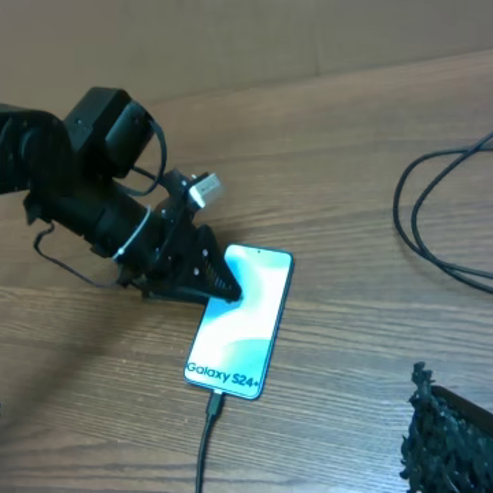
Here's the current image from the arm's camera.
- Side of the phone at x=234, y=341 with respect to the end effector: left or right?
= right
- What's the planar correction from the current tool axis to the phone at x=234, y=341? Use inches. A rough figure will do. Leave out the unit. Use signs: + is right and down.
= [1, 8]
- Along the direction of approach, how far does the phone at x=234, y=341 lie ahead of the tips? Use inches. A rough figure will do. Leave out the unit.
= 11
